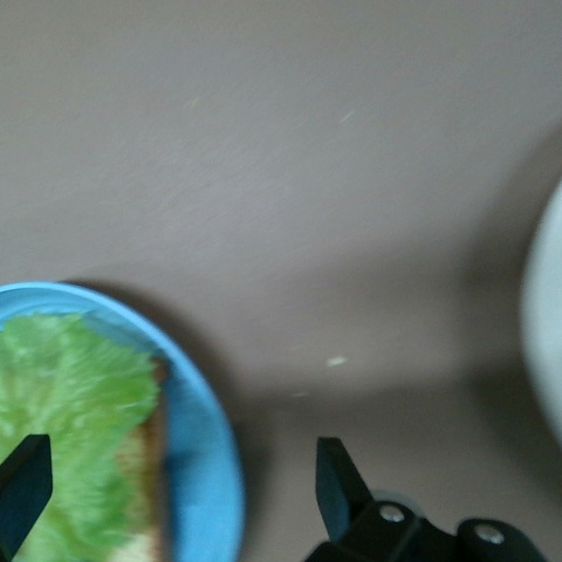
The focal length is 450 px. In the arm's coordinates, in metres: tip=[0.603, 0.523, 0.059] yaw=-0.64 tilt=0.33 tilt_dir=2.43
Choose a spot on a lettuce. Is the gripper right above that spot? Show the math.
Lettuce: pixel (45, 375)
Going straight down, the gripper lands at: (236, 392)
Gap right in the picture ~ -0.086 m
Gap up in the picture ~ 0.011 m
Picture right, in the arm's axes = (cos(yaw), sin(yaw)) = (cos(-0.64), sin(-0.64)) = (0.802, -0.597)
Picture up, in the arm's axes = (-sin(yaw), cos(yaw)) = (0.597, 0.802)
Move = gap right * picture right + gap up * picture up = -0.086 * (0.802, -0.597) + 0.011 * (0.597, 0.802) = (-0.062, 0.060) m
New position = tip + move = (0.603, 0.523) + (-0.062, 0.060) = (0.541, 0.583) m
Length of the move = sqrt((-0.062)**2 + 0.060**2) = 0.086 m
Lined up (within 0.02 m)? 0.086 >= 0.02, so no
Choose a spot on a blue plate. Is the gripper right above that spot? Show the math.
Blue plate: pixel (206, 488)
Going straight down, the gripper lands at: (236, 392)
Gap right in the picture ~ -0.014 m
Gap up in the picture ~ -0.049 m
Picture right, in the arm's axes = (cos(yaw), sin(yaw)) = (cos(-0.64), sin(-0.64)) = (0.802, -0.597)
Picture up, in the arm's axes = (-sin(yaw), cos(yaw)) = (0.597, 0.802)
Move = gap right * picture right + gap up * picture up = -0.014 * (0.802, -0.597) + (-0.049) * (0.597, 0.802) = (-0.040, -0.031) m
New position = tip + move = (0.603, 0.523) + (-0.040, -0.031) = (0.563, 0.492) m
Length of the move = sqrt((-0.040)**2 + (-0.031)**2) = 0.051 m
Lined up (within 0.02 m)? 0.051 >= 0.02, so no
